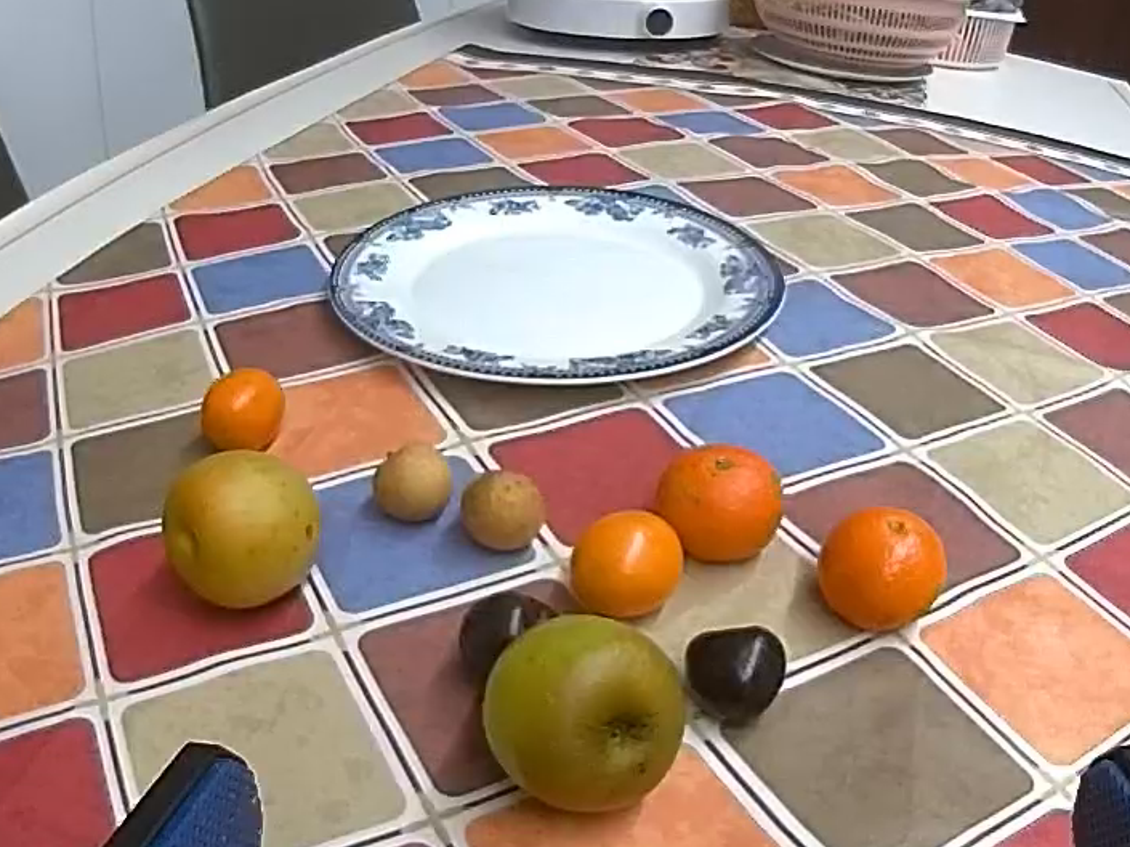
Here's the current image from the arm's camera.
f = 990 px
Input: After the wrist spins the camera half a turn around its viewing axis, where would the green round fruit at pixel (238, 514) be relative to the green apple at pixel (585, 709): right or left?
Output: Right
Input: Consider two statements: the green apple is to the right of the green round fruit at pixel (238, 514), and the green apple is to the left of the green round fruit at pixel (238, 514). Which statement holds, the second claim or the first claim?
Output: The first claim
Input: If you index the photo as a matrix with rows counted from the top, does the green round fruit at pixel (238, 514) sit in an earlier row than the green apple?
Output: Yes
